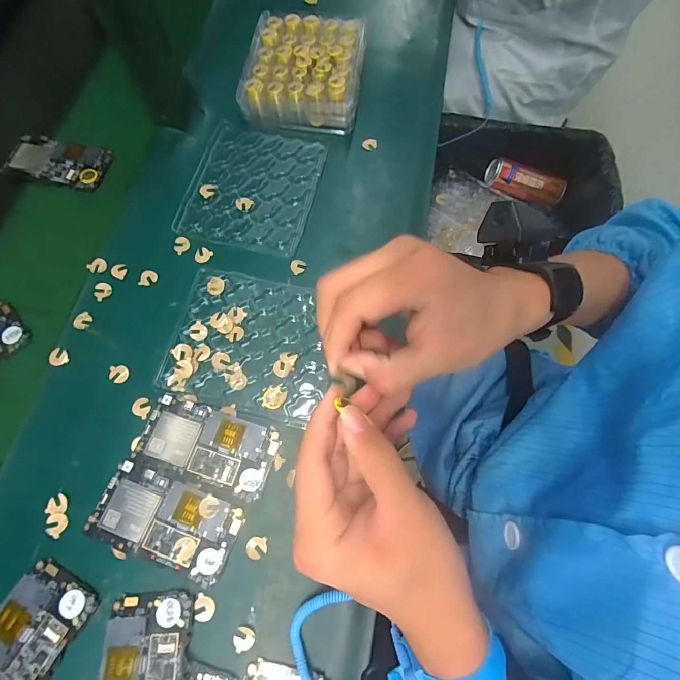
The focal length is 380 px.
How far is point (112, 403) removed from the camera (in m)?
0.38

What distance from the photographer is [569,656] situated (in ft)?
0.68

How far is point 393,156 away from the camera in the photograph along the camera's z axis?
49.4 cm

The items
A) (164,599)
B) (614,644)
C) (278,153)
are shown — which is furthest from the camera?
(278,153)

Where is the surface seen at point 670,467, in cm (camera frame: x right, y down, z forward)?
(17.5, 6.7, 20.3)

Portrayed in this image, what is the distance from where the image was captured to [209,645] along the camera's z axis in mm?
311

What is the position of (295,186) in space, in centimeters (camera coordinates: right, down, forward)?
(-5.4, -18.5, 46.1)

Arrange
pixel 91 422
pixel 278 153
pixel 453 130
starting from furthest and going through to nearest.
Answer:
pixel 453 130 > pixel 278 153 > pixel 91 422

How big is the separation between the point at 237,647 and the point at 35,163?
1.908 ft

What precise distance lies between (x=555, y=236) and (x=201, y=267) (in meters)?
0.66

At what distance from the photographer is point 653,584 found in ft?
0.63

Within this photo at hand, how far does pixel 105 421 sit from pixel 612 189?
813 millimetres

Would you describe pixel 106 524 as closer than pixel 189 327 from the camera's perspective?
Yes

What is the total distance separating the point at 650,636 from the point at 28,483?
0.47 metres

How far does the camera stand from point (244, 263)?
1.406ft

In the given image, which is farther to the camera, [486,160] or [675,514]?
[486,160]

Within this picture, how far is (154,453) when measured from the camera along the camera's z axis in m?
0.36

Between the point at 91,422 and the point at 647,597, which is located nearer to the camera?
the point at 647,597

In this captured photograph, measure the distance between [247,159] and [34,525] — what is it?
440mm

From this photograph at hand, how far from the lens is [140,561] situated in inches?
12.95

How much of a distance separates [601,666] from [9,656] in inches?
16.51

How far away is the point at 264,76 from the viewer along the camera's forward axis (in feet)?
1.56

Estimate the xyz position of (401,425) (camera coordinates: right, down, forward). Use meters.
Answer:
(0.041, 0.056, 0.252)
